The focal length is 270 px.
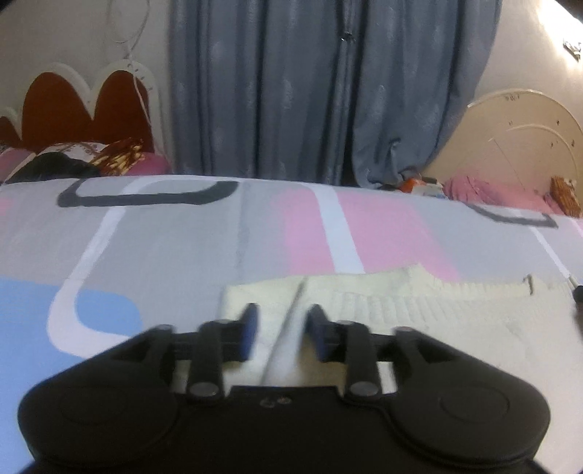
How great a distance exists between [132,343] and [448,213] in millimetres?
344

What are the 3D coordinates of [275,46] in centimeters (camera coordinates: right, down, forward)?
(-3.7, -73.9, 80.8)

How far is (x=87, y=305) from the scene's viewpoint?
0.161 metres

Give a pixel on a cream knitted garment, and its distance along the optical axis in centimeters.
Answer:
(401, 310), 17.2 centimeters

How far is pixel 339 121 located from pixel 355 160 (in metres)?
0.172

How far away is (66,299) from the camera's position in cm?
15.9

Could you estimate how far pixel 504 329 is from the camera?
0.156 meters

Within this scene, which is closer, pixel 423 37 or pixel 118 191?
pixel 118 191

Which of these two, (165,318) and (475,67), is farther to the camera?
(475,67)

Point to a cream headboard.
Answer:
[528, 139]

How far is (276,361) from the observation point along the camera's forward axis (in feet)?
0.447

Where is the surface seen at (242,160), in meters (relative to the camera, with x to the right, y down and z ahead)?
(-0.175, -0.349, 1.070)

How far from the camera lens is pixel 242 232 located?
23.8 cm

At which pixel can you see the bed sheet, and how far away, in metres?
[182,248], 0.217 metres

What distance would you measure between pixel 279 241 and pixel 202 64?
0.964 metres

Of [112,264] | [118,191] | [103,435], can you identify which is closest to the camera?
[103,435]

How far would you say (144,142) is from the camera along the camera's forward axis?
1.041 metres

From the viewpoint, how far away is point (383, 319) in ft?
0.546

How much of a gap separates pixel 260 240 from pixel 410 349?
0.169 meters

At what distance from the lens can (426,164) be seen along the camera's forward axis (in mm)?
975
